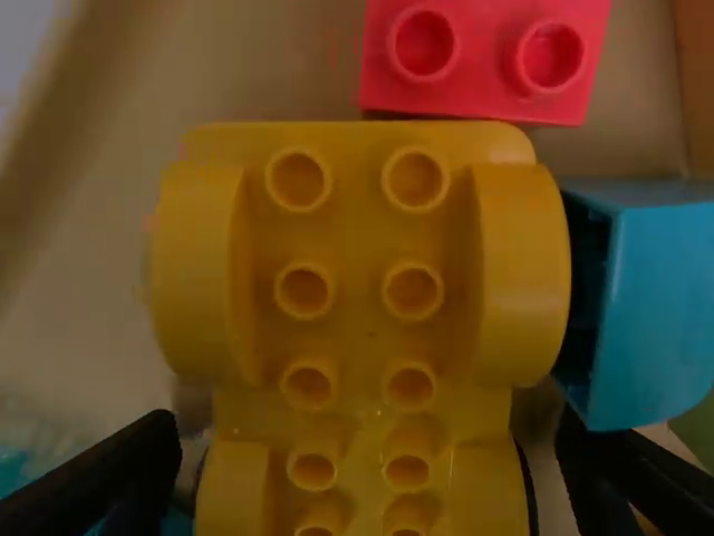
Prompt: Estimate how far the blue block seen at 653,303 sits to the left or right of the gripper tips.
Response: Right by 0.04 meters.

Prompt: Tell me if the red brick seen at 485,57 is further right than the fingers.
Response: Yes.

